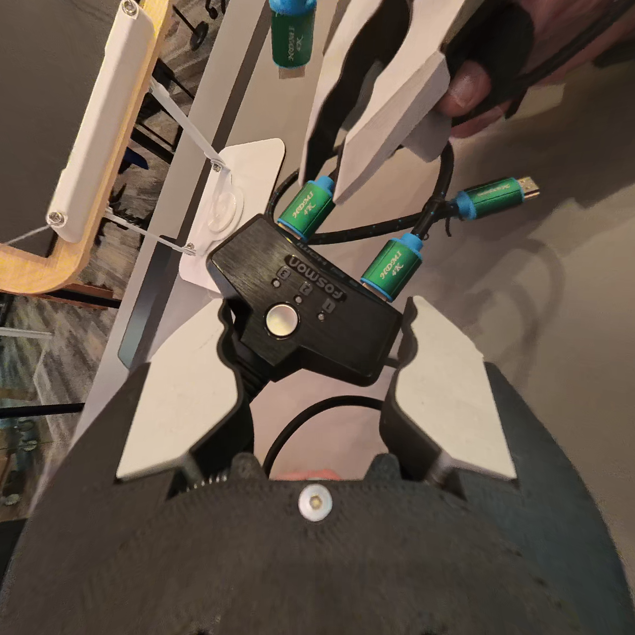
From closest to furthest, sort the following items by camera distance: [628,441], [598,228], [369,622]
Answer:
[369,622]
[628,441]
[598,228]

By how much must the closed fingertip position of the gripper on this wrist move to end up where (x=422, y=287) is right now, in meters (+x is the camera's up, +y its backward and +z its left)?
(0.015, -0.082, -0.088)

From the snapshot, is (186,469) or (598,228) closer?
(186,469)

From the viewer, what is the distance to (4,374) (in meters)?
4.169

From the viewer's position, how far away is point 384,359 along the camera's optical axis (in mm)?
123

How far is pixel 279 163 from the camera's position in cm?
35.4

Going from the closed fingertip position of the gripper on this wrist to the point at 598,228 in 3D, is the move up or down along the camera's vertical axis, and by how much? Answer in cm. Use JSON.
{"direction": "up", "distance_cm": 4.7}

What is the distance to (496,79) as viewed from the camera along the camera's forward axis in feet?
0.387

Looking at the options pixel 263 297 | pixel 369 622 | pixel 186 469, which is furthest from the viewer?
pixel 263 297

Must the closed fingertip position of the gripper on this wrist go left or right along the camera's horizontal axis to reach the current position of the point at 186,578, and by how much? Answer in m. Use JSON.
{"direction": "left", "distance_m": 0.020}

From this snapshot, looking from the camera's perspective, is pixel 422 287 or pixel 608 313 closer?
pixel 608 313

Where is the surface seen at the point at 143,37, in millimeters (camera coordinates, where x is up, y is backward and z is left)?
(252, -240, 157)

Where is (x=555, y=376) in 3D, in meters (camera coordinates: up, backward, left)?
(-0.038, -0.169, -0.151)

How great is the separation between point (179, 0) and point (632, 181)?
4655 millimetres

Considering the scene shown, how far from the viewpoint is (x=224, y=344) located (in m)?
0.095

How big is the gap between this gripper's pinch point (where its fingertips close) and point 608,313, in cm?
17.6

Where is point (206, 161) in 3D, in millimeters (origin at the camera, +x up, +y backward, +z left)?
(276, -472, 197)

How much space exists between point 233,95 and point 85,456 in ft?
1.920

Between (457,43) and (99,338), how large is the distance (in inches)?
119.96

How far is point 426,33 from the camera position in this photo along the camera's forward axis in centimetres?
10.4

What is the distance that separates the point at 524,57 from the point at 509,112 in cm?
9.8

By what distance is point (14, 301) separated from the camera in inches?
191.97

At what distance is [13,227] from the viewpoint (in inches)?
9.22

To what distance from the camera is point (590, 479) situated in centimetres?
15.2

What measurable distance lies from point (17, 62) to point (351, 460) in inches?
17.57

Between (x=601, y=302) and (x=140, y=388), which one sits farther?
(x=601, y=302)

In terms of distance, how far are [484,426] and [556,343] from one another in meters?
0.154
